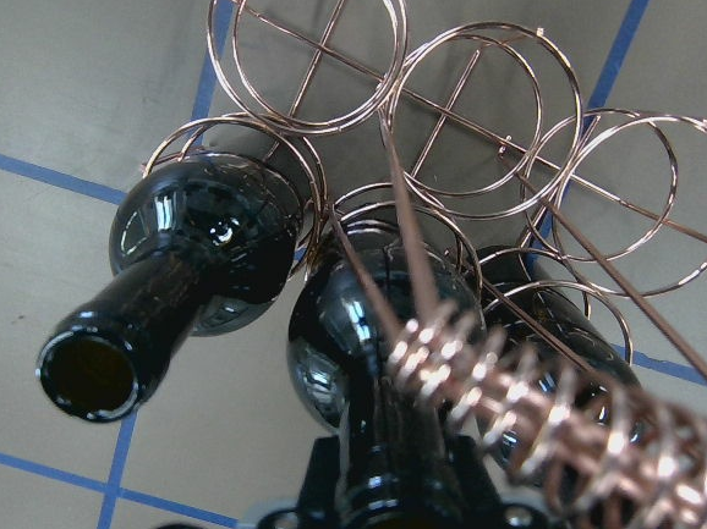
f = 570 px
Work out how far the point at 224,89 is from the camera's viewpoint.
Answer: ~0.360 metres.
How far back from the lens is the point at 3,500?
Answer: ~0.463 metres.
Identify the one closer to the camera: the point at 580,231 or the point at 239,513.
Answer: The point at 580,231.
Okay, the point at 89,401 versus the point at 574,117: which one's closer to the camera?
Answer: The point at 89,401.
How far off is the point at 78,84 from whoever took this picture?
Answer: ~0.361 metres.
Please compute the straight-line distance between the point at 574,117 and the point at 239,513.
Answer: ~0.388 metres.
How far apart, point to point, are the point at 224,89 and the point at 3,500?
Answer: ~0.382 metres.
